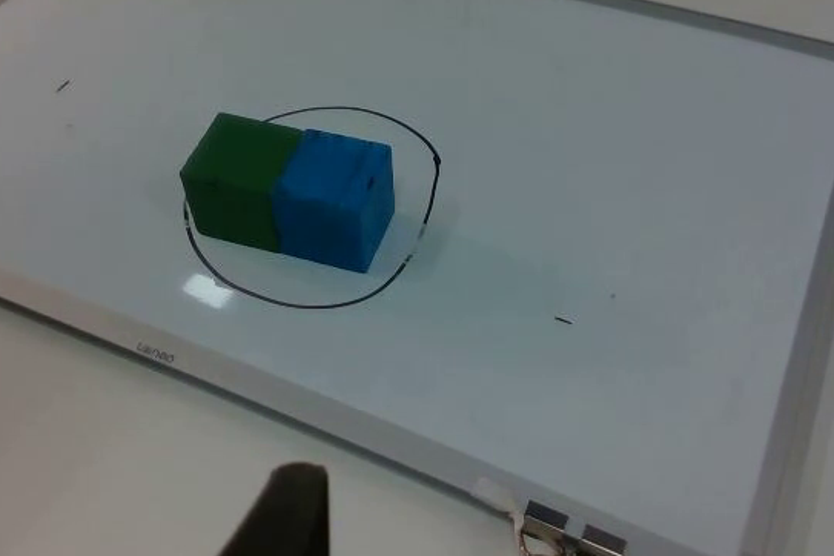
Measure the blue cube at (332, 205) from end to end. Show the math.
Physical size ≈ 6.7 cm
Edge pixels: (318, 262), (349, 136)
Apparent size = √((349 - 318)² + (262 - 136)²) = 130 px
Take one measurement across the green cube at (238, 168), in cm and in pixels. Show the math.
Physical size ≈ 6.4 cm
Edge pixels: (224, 238), (248, 119)
Apparent size = √((248 - 224)² + (238 - 119)²) = 121 px
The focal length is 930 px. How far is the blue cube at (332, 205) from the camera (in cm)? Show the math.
Distance from the camera = focal length · physical size / apparent size = 930 · 6.7 / 130 = 47.9 cm
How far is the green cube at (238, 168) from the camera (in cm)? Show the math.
Distance from the camera = focal length · physical size / apparent size = 930 · 6.4 / 121 = 49.2 cm
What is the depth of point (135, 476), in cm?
42.5
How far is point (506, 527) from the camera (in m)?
0.401
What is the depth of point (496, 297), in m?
0.477
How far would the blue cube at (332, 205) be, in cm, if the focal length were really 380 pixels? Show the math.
Distance from the camera = focal length · physical size / apparent size = 380 · 6.7 / 130 = 19.6 cm
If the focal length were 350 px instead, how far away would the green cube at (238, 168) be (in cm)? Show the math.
Distance from the camera = focal length · physical size / apparent size = 350 · 6.4 / 121 = 18.5 cm
